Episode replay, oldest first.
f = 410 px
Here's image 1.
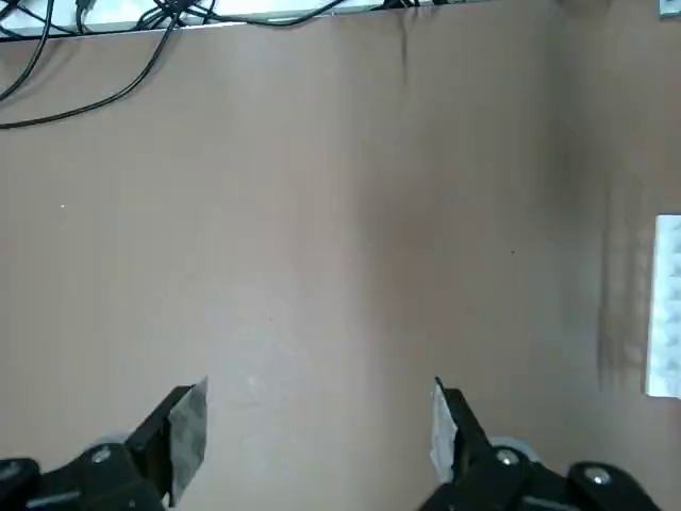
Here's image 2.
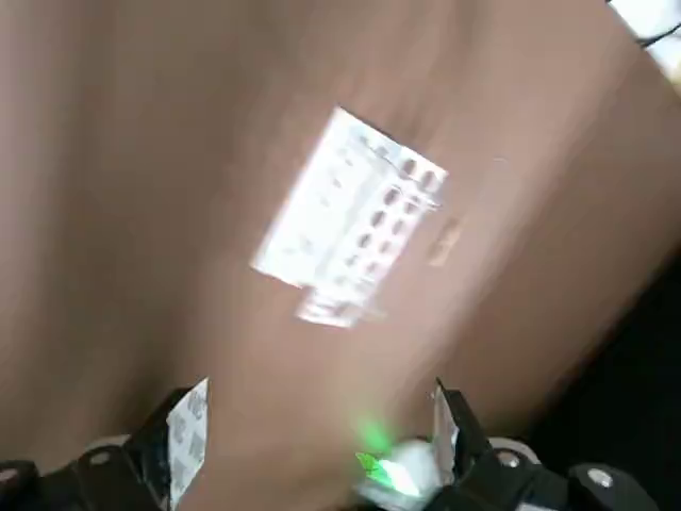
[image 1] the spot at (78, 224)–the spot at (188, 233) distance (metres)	0.14
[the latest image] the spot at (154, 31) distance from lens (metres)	0.34
